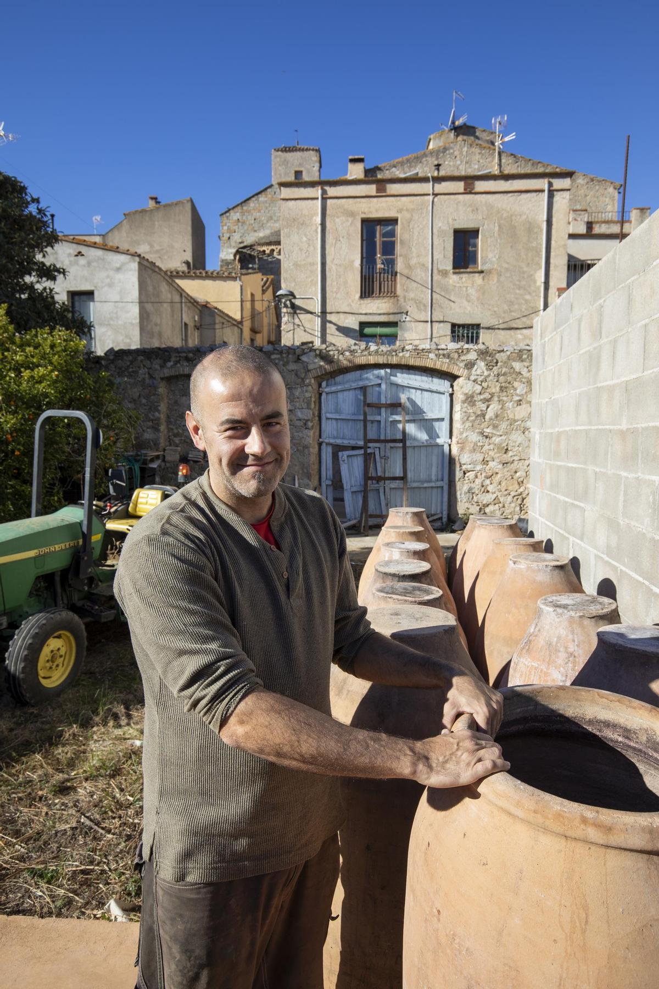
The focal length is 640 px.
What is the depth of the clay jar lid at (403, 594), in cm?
304.9
